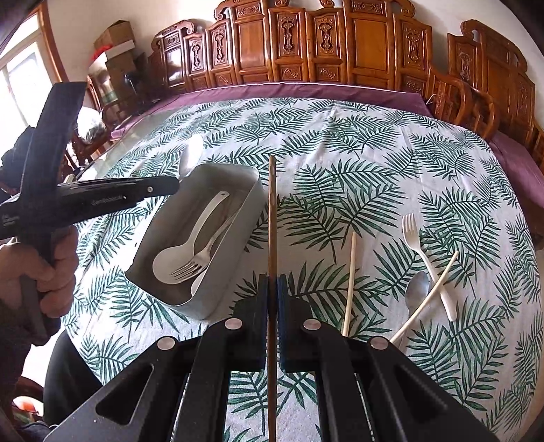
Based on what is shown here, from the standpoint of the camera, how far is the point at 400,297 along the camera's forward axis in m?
0.20

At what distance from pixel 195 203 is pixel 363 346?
0.32 m

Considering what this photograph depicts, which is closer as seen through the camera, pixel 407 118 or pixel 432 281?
pixel 432 281

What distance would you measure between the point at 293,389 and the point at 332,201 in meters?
0.25

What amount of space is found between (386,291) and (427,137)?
0.41 meters

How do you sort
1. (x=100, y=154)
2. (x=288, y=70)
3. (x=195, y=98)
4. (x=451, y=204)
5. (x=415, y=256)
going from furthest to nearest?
(x=195, y=98)
(x=288, y=70)
(x=100, y=154)
(x=451, y=204)
(x=415, y=256)

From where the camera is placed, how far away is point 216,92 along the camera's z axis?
3.879ft

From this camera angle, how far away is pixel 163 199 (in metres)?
0.38

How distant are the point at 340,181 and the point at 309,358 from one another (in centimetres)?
30.1

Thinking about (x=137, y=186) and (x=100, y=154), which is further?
(x=100, y=154)

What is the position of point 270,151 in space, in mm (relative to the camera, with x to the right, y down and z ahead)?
(-3, -138, 411)

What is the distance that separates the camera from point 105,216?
14.80 inches

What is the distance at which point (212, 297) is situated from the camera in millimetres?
217

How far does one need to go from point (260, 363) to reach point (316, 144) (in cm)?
40.5

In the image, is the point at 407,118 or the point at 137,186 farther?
the point at 407,118

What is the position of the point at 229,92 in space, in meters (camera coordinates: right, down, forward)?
(-0.249, -0.761, 1.101)

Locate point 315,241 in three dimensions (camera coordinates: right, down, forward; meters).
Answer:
(0.055, 0.026, 0.269)

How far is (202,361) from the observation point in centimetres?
5.7

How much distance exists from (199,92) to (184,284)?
1.48 m

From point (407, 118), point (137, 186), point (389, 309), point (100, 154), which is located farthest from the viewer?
point (100, 154)

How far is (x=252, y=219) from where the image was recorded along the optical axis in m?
0.28

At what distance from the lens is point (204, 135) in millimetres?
514

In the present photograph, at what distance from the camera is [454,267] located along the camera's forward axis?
0.670 ft
